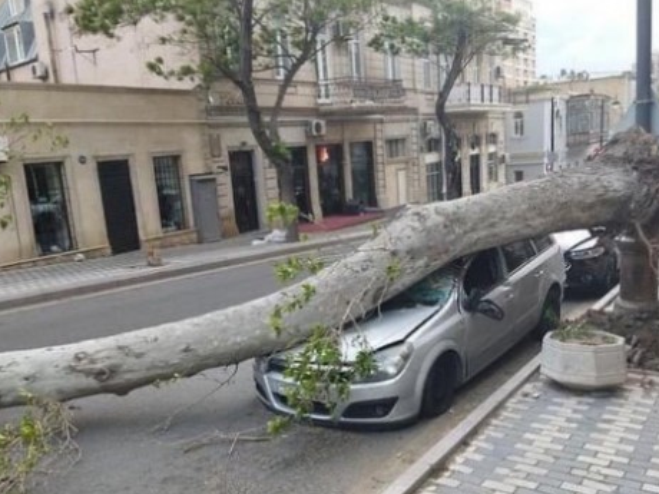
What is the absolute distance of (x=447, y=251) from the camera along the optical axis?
614cm

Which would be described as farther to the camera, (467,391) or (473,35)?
(473,35)

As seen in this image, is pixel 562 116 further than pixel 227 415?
Yes

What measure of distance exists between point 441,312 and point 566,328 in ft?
4.11

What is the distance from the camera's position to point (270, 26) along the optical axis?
1848 centimetres

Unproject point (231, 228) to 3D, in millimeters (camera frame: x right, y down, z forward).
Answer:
(-3121, -586, 20277)

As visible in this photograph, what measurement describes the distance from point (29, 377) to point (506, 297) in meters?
4.61

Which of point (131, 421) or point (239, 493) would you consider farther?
point (131, 421)

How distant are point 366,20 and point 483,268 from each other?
16.1 meters

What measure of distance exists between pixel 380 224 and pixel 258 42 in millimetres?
12894

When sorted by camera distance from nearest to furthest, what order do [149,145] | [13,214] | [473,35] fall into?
[13,214] < [149,145] < [473,35]

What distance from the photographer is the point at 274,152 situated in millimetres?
17541

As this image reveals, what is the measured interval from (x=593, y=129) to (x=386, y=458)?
60.4m

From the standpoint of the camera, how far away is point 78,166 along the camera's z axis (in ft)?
53.1

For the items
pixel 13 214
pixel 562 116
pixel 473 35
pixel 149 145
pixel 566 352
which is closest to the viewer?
pixel 566 352

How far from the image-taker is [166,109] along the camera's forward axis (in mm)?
18259

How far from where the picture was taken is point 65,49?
22.1 m

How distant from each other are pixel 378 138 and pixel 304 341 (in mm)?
21972

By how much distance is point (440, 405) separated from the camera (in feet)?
18.2

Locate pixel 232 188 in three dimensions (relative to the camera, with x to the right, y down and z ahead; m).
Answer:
(-3.13, -1.90, 20.71)

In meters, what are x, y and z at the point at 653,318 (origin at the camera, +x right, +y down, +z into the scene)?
(3.47, 0.76, 6.62)

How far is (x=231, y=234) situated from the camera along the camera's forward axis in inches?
797

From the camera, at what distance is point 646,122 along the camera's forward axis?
22.3 feet
